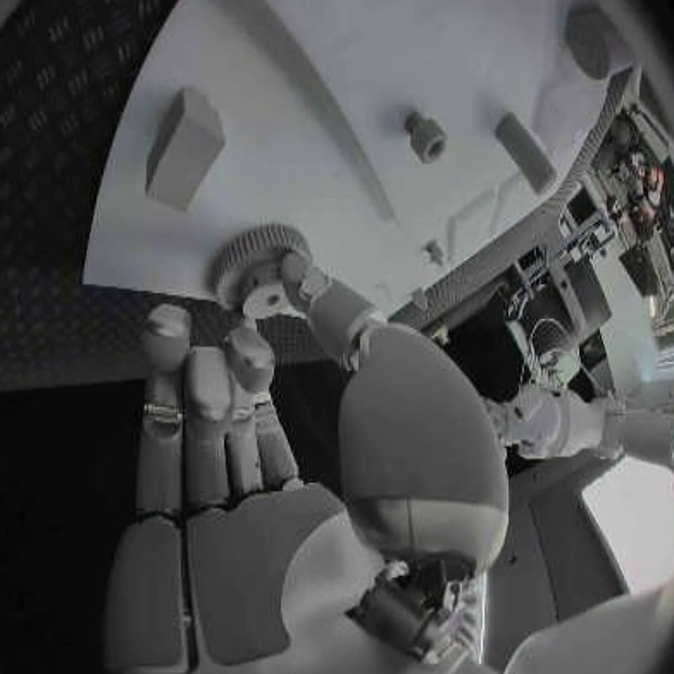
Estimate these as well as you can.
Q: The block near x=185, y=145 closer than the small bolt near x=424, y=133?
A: Yes
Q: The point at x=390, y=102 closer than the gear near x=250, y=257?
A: Yes
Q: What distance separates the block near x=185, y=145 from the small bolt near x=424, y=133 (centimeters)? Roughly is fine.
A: 8 cm
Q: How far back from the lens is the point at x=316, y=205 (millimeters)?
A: 116 mm
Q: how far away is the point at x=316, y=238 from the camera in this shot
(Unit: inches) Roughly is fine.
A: 6 in
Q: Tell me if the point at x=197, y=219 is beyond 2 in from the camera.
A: Yes
